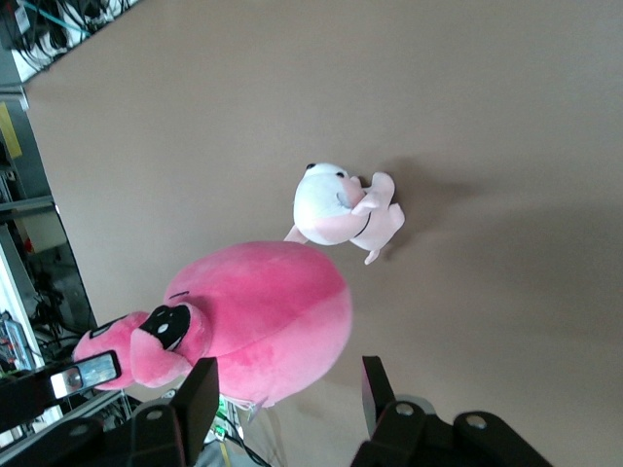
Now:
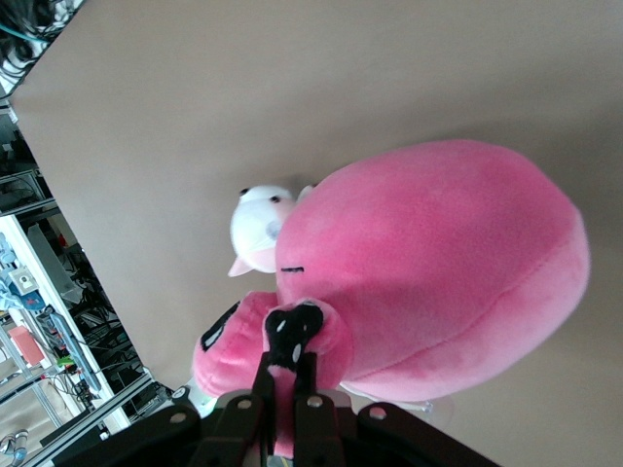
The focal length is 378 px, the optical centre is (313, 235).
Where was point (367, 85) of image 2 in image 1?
[427, 86]
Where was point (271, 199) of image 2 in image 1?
[337, 174]
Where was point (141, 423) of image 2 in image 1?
on the gripper
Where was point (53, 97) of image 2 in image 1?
[79, 86]
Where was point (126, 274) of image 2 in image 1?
[119, 272]
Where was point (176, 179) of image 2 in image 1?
[206, 170]
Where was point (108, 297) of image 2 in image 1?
[89, 298]
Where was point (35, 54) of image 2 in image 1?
[70, 44]
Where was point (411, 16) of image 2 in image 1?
[477, 30]
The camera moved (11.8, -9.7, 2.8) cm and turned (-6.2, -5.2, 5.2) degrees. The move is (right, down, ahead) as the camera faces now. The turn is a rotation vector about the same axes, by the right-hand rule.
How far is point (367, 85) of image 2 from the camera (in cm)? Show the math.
In image 1: (427, 86)
Lens distortion: small
Corrected for the turn = (427, 86) rotated by (6.2, 5.2, -5.2) degrees = (455, 18)
Disparity in x = 455 - 367 = 88 px
Pixels from centre = 455 - 313 = 142 px
Depth = (focal length * move right - pixels from centre * move ahead) / disparity = (378 * 11.8 - 142 * 2.8) / 88 = (4460.4 - 397.6) / 88 = 4062.8 / 88 = 46.2 cm
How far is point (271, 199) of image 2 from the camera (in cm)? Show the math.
In image 1: (337, 174)
Lens distortion: small
Corrected for the turn = (337, 174) rotated by (6.2, 5.2, -5.2) degrees = (365, 127)
Disparity in x = 365 - 271 = 94 px
Pixels from centre = 365 - 313 = 52 px
Depth = (focal length * move right - pixels from centre * move ahead) / disparity = (378 * 11.8 - 52 * 2.8) / 94 = (4460.4 - 145.6) / 94 = 4314.8 / 94 = 45.9 cm
